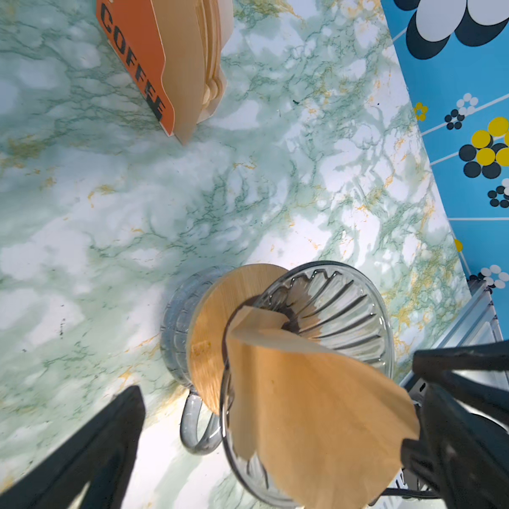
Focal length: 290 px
For the fingertips to be even with the handle @ (200,449), the arm must advance 9 centimeters.
Centering the tool tip on the handle @ (200,449) calls for a sideways translation of 7 centimeters left.
